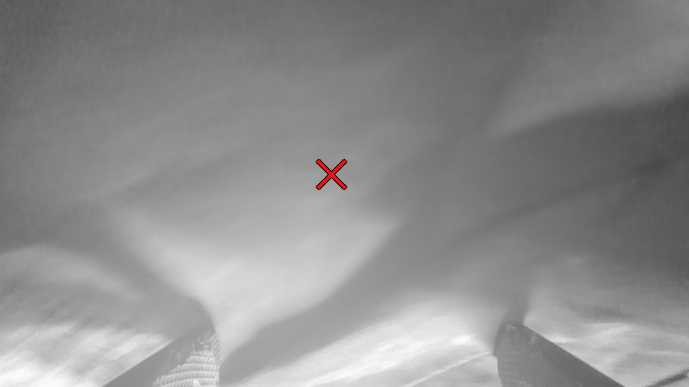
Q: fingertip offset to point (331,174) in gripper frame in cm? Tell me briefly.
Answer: To get to point (331,174): 0.4 centimetres to the left, 4.7 centimetres up and 0.3 centimetres back.
